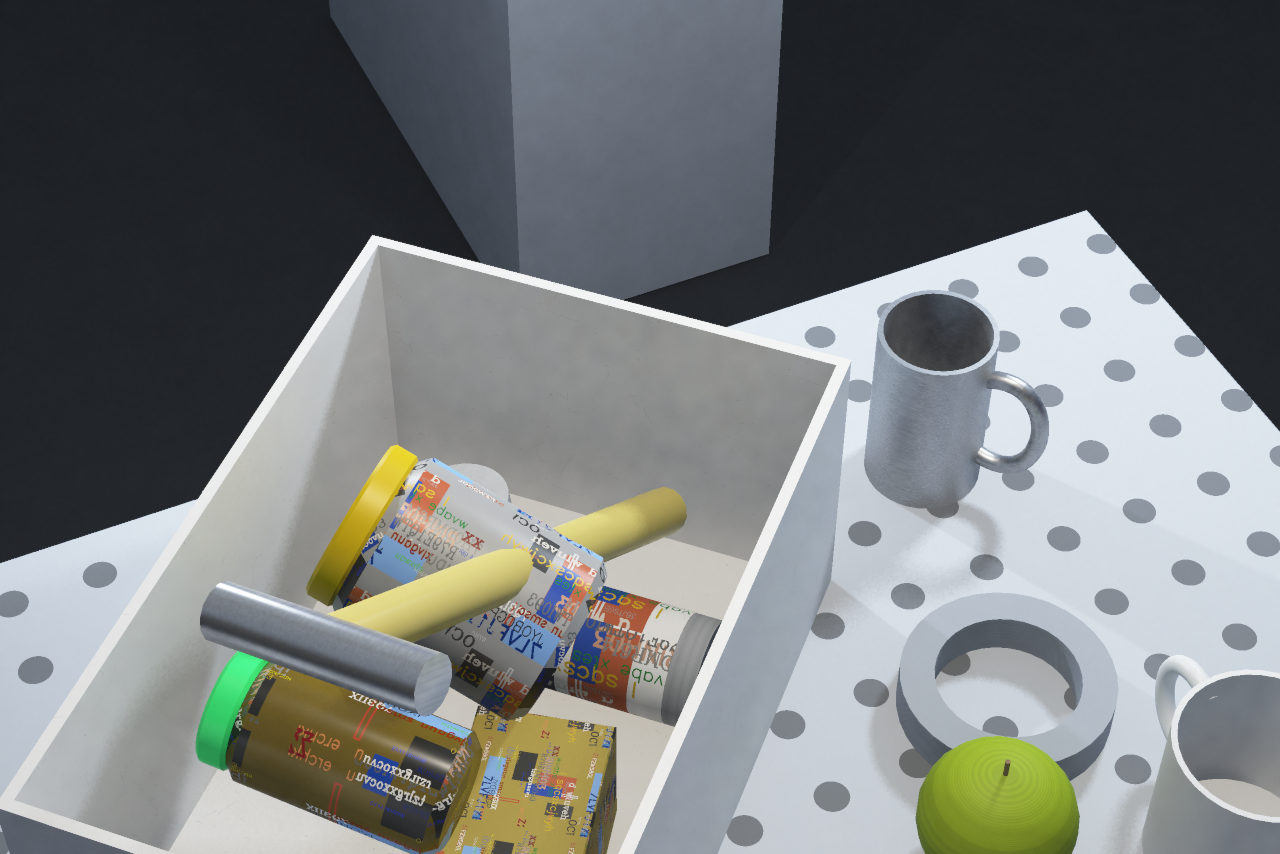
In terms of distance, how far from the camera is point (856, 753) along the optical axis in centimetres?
126.3

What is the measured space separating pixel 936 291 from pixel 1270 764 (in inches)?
12.15

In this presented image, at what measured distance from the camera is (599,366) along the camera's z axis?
4.197 ft

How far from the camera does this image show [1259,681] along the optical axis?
118.9cm

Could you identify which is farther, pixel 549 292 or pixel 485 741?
pixel 549 292

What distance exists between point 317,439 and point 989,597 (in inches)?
14.27

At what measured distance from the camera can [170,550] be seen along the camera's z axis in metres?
1.133

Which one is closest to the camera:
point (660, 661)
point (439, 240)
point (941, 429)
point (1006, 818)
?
point (1006, 818)

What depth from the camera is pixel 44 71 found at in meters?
2.999

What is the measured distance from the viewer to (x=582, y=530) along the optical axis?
1183 mm

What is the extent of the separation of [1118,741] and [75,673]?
1.790 ft

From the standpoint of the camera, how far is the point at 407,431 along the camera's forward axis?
1.375m

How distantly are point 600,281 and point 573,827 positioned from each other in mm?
1582

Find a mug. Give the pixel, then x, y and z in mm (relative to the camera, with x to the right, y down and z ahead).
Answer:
(940, 407), at (161, -10, 1318)

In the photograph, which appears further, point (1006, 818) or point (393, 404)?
point (393, 404)

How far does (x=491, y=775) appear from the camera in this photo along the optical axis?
116.3cm

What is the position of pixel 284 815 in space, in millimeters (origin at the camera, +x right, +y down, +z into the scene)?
(-178, 194, 1233)

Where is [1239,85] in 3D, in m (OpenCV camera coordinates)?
(0.727, -0.414, 2.987)
